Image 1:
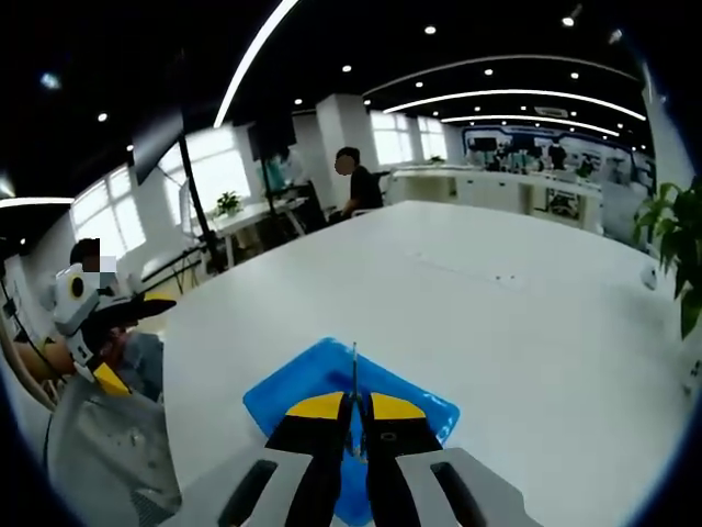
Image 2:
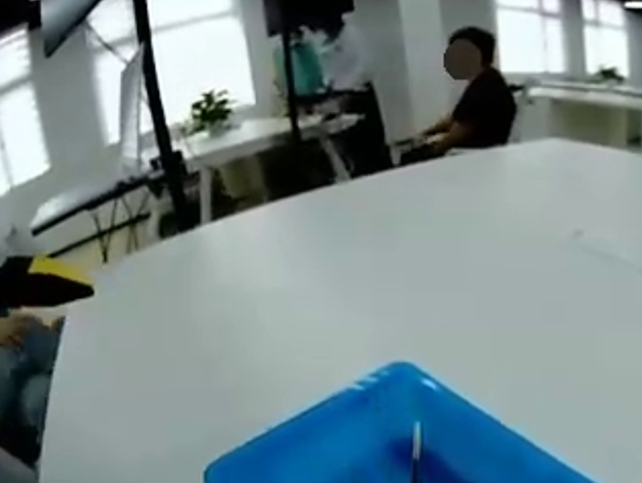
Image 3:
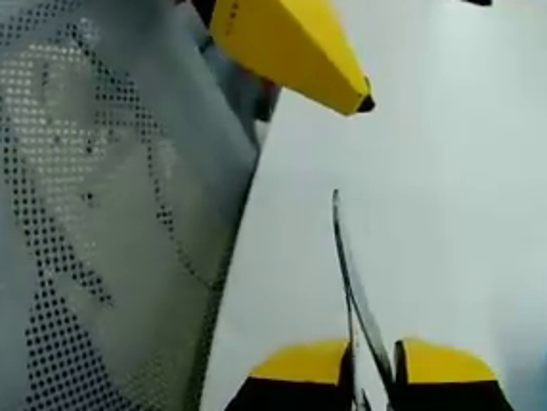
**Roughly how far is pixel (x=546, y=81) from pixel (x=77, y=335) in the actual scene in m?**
0.42

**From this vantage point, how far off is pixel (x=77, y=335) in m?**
0.15

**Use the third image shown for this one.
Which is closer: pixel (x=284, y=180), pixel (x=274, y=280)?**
pixel (x=274, y=280)

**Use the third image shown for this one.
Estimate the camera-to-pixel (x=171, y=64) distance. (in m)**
0.21

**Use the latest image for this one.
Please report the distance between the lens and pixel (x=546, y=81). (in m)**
0.31

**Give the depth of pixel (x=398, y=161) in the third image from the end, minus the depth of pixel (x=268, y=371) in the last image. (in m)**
5.00

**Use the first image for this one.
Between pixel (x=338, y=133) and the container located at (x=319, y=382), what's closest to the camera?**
container located at (x=319, y=382)

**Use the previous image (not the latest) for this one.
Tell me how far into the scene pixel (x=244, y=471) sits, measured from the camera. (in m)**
0.18

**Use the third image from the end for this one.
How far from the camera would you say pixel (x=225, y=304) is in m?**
0.49

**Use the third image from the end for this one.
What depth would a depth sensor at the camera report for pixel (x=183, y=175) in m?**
2.89

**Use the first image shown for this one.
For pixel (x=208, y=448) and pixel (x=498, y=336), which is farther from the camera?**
pixel (x=498, y=336)

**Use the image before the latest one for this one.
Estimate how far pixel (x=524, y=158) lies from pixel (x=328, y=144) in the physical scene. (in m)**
1.58

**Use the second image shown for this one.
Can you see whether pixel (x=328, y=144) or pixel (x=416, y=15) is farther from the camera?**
pixel (x=416, y=15)

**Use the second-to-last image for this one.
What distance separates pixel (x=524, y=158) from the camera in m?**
0.85

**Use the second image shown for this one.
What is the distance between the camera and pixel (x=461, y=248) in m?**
0.47

